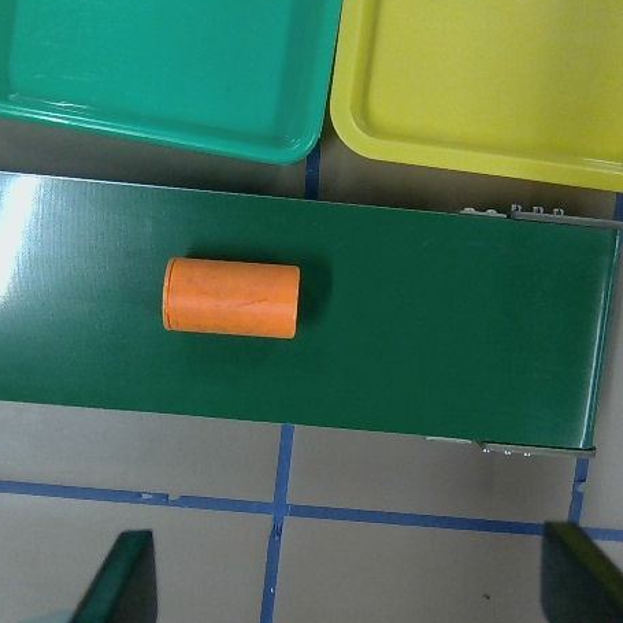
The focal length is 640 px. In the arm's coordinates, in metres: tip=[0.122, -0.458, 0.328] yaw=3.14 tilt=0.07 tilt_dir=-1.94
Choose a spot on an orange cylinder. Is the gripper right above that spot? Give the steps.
Orange cylinder: at (210, 296)
Spot straight below the gripper: (307, 378)
Gap right in the image ≈ -0.058 m
Gap up in the image ≈ 0.058 m
Image right, in the arm's axes = (cos(yaw), sin(yaw)) = (cos(3.14), sin(3.14)) = (-1.000, 0.002)
Image up, in the arm's axes = (-sin(yaw), cos(yaw)) = (-0.002, -1.000)
Move = gap right · image right + gap up · image up = -0.058 · (-1.000, 0.002) + 0.058 · (-0.002, -1.000) = (0.058, -0.058) m
New position = tip + move = (0.122, -0.458) + (0.058, -0.058) = (0.180, -0.516) m
Distance to move = √(0.058² + (-0.058)²) = 0.082 m
Lined up (within 0.02 m)? 0.082 ≥ 0.02, so no
